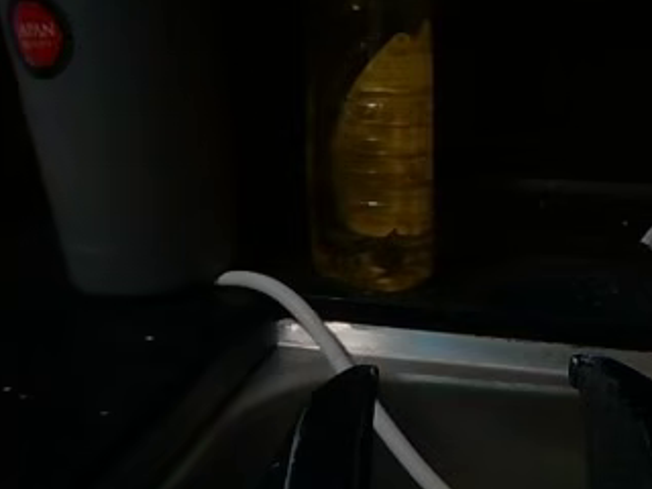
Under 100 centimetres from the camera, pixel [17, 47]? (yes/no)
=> yes
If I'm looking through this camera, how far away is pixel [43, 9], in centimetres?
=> Pixel [43, 9] sits about 44.2 centimetres away.
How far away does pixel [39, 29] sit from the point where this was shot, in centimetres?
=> It's 44.7 centimetres away.
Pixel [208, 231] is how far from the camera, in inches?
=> The depth is 19.4 inches.
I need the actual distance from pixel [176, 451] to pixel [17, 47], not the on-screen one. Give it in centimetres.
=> Around 23.2 centimetres, point to point.
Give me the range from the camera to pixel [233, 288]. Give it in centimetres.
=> Estimated at 50.7 centimetres.
